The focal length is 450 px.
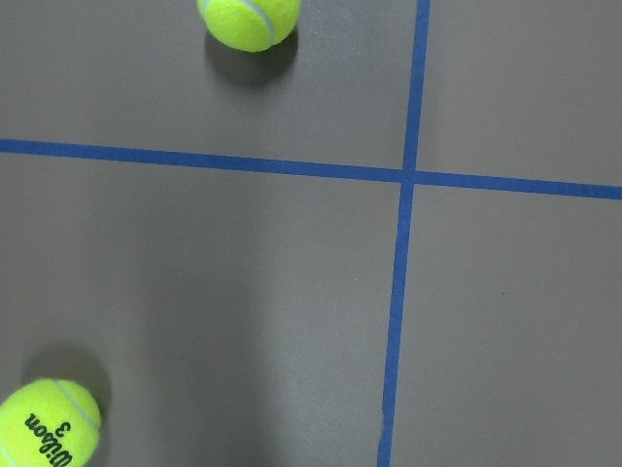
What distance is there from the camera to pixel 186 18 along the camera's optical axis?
33.5 centimetres

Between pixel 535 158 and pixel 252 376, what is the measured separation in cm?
27.6

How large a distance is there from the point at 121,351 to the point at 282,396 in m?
0.128

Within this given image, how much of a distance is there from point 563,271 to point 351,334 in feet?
0.565

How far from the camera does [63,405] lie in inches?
11.67

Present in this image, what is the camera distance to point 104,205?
34.0 cm

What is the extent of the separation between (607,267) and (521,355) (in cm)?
9.7

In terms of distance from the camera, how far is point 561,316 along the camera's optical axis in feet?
1.151

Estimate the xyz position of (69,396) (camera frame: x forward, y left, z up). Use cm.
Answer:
(30.5, 16.5, -11.2)

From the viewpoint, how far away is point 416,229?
346 millimetres

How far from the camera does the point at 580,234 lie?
0.348 metres

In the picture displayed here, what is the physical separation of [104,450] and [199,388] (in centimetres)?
8.8

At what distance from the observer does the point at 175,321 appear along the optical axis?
1.130 ft

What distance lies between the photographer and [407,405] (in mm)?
351

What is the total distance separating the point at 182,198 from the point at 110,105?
8.8 centimetres

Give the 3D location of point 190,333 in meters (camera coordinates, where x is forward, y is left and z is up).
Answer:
(0.345, 0.093, -0.078)

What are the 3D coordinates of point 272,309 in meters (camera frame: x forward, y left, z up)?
(0.346, 0.030, -0.060)

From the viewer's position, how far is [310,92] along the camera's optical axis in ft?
1.113
